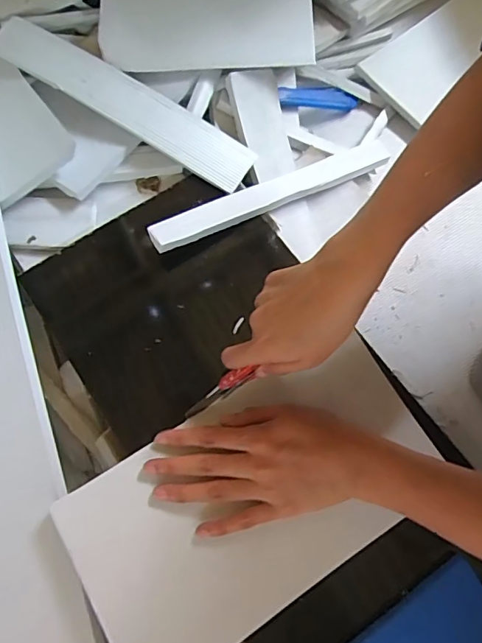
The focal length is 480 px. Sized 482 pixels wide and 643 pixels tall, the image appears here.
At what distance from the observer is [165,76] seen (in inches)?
18.90

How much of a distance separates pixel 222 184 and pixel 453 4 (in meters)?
0.436

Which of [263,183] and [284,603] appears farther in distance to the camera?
[263,183]

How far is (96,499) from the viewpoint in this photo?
393 mm

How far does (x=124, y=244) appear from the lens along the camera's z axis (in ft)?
1.493

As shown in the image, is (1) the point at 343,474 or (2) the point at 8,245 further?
(2) the point at 8,245

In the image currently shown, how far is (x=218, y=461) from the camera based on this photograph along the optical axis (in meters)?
0.389

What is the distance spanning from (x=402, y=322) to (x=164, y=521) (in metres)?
0.301

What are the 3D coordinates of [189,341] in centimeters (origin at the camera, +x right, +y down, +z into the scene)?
(-4.7, 1.6, 44.2)

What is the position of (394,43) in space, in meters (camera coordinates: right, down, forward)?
(0.198, -0.359, 0.583)

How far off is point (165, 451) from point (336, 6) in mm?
546

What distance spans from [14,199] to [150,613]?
14.69 inches

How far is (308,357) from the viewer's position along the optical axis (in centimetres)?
34.5

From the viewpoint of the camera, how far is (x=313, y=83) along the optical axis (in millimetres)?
567

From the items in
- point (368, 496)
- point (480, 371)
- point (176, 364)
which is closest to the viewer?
point (368, 496)

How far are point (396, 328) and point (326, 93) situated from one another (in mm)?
294

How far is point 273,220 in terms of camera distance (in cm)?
48.6

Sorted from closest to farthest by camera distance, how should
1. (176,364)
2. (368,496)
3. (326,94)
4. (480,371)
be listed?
(368,496) → (176,364) → (480,371) → (326,94)

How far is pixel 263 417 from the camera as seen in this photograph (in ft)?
1.303

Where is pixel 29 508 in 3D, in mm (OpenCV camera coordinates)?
(-181, 158, 437)

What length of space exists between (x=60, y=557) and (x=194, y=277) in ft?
0.832

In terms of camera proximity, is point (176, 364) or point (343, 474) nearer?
point (343, 474)

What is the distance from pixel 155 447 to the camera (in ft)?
1.317
